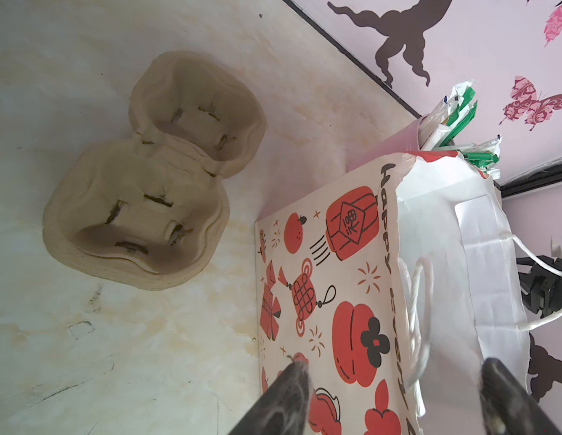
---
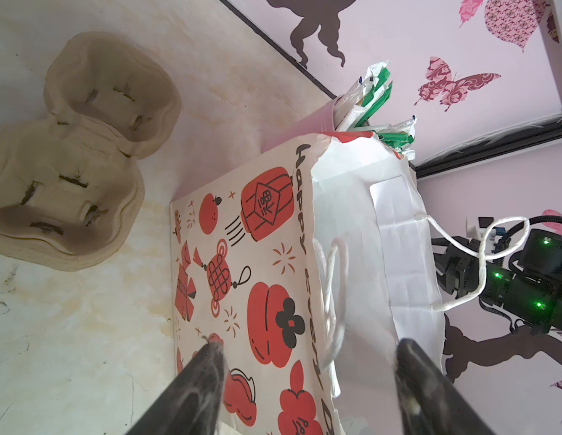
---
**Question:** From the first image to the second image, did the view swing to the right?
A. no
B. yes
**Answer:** B

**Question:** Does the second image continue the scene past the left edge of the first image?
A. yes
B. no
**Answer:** B

